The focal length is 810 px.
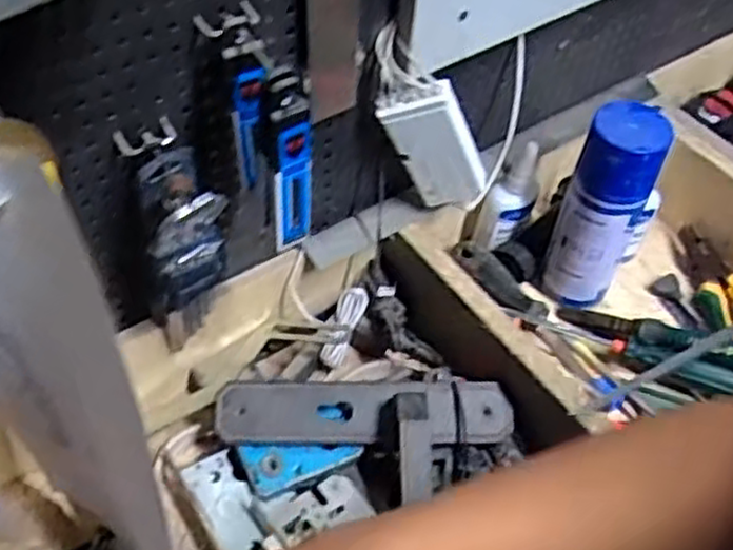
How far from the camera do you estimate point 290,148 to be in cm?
46.9

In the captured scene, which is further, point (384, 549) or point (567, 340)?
point (567, 340)

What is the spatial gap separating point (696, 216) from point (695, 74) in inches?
7.55

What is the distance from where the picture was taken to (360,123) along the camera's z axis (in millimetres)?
608

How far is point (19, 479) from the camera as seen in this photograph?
0.64 metres

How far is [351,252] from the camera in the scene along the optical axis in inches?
27.17

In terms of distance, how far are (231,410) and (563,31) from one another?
42.7cm

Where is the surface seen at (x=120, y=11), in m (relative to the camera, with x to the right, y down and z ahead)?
(-0.139, -0.149, 0.450)

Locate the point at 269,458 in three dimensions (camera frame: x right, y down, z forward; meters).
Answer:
(-0.077, 0.145, 0.634)

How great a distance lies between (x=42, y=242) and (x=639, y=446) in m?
0.32

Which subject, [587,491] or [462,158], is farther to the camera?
[462,158]

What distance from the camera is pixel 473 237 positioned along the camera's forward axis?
2.658 ft

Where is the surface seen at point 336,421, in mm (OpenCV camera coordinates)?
(-24, 118, 649)

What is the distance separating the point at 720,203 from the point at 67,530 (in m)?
0.67

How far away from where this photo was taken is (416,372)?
2.309ft

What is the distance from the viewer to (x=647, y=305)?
0.81 metres

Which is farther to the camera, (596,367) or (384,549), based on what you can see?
(596,367)

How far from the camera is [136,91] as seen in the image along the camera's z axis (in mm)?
490

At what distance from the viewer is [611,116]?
66.7cm

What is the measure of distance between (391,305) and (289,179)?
0.837 feet

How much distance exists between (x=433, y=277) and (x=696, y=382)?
25.1 cm

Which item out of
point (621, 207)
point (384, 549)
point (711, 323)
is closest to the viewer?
point (384, 549)

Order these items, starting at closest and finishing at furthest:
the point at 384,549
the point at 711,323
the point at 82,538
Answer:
the point at 384,549 < the point at 82,538 < the point at 711,323
